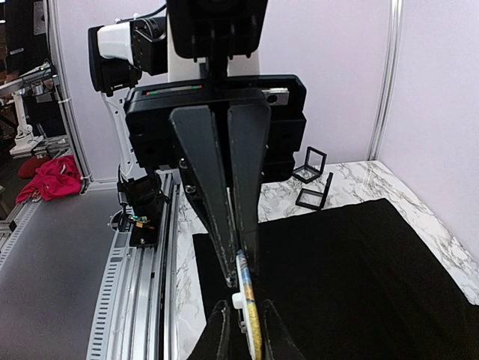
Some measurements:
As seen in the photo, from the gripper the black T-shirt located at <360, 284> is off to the right.
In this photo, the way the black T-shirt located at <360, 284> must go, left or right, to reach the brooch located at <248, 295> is left.
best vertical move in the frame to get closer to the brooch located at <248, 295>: up
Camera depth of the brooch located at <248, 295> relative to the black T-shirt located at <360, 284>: closer.
